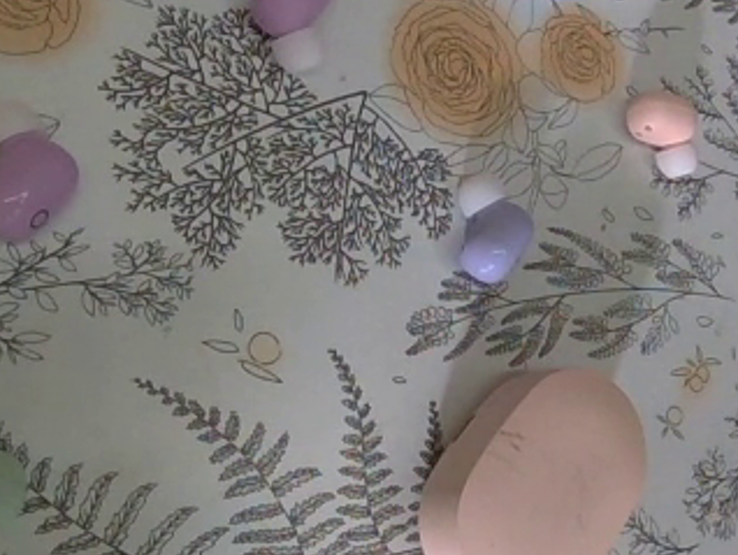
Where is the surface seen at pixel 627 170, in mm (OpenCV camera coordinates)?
(75, -31, 255)

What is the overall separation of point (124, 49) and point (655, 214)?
151mm

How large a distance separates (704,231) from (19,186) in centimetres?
18.9

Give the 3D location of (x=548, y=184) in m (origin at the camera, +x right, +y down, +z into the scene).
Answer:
(0.049, -0.025, 0.243)

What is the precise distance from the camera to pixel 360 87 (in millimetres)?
223

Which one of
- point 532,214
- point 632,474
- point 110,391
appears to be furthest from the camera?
point 532,214

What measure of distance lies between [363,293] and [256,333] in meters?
0.03

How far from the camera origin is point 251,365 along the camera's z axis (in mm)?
201

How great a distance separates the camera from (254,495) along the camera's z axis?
0.20 m

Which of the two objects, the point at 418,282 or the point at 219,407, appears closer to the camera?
the point at 219,407

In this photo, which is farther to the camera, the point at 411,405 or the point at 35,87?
the point at 411,405

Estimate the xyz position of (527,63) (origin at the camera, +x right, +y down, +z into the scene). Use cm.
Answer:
(4.4, -5.9, 24.6)

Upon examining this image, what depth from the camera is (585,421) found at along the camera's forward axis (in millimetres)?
204

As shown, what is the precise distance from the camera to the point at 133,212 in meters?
0.20

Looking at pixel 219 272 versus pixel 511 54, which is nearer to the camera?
pixel 219 272

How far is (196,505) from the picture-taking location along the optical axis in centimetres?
19.1

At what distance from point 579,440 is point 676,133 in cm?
9.9

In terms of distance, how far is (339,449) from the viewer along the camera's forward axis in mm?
206

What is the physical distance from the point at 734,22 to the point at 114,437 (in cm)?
22.8

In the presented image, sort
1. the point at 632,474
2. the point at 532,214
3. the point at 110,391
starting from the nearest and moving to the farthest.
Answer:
the point at 110,391, the point at 632,474, the point at 532,214

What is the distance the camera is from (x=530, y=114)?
0.24 metres

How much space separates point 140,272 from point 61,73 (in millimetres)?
45

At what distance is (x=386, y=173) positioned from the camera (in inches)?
8.74
